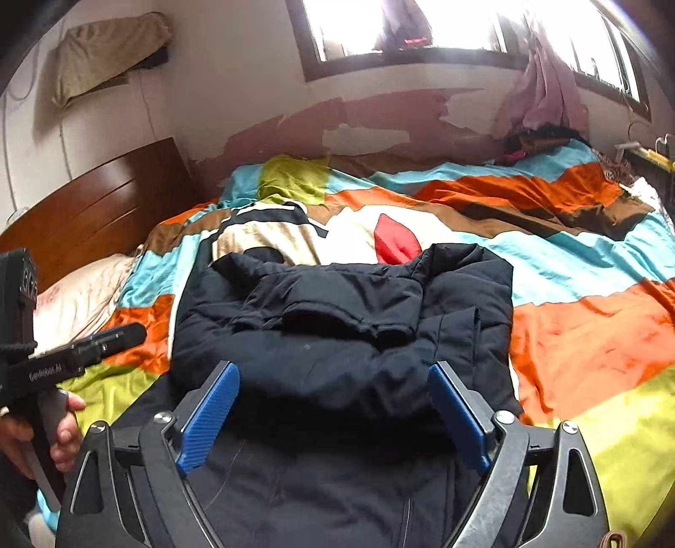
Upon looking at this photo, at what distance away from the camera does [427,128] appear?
84.6 centimetres

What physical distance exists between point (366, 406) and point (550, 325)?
0.302 m

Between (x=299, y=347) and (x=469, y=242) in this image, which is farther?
(x=469, y=242)

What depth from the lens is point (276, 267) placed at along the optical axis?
398 millimetres

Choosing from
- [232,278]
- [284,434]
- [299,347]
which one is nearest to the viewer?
[284,434]

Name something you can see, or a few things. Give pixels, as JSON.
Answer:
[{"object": "pink cloth", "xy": [544, 100]}, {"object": "bright window", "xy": [422, 25]}, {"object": "pale pillow", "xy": [76, 304]}, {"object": "brown wooden headboard", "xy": [97, 210]}]

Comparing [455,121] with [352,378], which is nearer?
[352,378]

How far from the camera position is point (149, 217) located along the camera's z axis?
1.036 meters

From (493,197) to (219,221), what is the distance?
761 millimetres

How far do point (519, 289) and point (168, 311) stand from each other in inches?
27.66

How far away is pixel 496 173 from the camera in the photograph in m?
0.594

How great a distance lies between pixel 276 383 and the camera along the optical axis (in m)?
0.233

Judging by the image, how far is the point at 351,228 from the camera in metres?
0.541

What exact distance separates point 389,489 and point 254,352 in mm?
202

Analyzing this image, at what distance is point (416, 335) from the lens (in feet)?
0.877

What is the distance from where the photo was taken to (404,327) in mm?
265

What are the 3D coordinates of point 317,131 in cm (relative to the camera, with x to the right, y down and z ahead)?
(-7.3, -72.1, 99.7)

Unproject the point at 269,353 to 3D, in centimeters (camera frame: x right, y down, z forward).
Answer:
(-6.9, 6.6, 26.8)
